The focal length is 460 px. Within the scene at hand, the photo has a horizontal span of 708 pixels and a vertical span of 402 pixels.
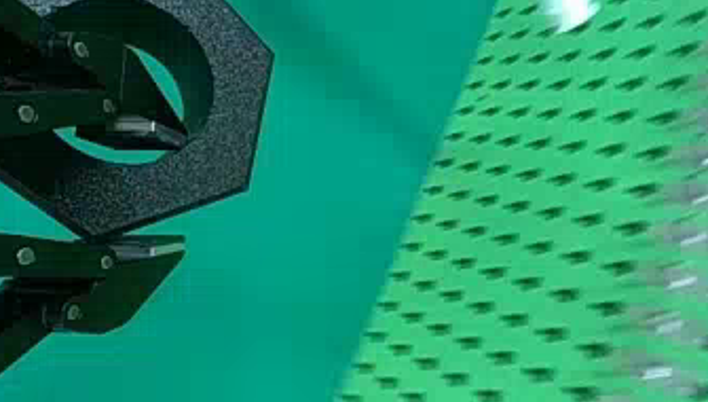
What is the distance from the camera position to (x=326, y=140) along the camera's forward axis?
0.647 metres

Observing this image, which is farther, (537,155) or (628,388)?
(537,155)

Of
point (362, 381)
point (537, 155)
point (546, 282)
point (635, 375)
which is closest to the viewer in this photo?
point (635, 375)

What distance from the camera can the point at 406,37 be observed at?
27.51 inches

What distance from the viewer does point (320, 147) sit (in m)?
0.642

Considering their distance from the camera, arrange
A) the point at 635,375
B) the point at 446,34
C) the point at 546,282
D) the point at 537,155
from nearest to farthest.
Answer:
the point at 635,375 < the point at 546,282 < the point at 537,155 < the point at 446,34

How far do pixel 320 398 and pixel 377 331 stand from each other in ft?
0.439

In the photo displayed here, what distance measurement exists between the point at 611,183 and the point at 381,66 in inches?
14.05

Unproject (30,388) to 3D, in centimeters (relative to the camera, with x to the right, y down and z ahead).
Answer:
(-34.7, 20.1, 50.3)

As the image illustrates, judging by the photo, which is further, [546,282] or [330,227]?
[330,227]

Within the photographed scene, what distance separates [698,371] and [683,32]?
42.3cm

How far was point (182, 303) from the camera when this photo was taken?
57.3cm

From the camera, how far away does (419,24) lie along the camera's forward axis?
71.1cm

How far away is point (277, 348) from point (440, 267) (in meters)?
0.264

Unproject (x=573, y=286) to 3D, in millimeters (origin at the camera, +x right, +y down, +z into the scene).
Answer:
(269, 105, 550)

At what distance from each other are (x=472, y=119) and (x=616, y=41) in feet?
0.773

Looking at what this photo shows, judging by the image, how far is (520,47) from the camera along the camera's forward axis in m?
0.743

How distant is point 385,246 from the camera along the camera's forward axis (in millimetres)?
740

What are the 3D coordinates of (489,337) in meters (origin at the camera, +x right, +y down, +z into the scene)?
(0.178, 0.178, 0.596)

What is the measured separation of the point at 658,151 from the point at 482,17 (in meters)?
0.399

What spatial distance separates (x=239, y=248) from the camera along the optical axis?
1.970 ft

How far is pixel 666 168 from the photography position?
0.529 metres
